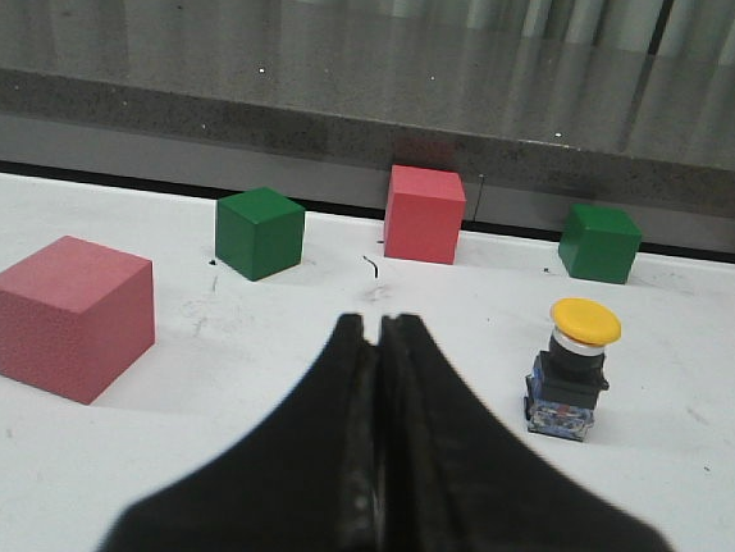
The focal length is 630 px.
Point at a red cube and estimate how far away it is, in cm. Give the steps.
Pixel: (71, 311)
Opposite edges: (45, 390), (90, 243)
Apparent span = √((90 − 45)² + (390 − 243)²) = 154 px
Physical span ≈ 8.3 cm
Distance from the camera = focal length × physical span ÷ apparent span = 630 × 8.3 ÷ 154 = 34.0 cm
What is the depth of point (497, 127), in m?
0.582
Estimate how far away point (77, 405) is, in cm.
33.5
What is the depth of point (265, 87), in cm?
59.1
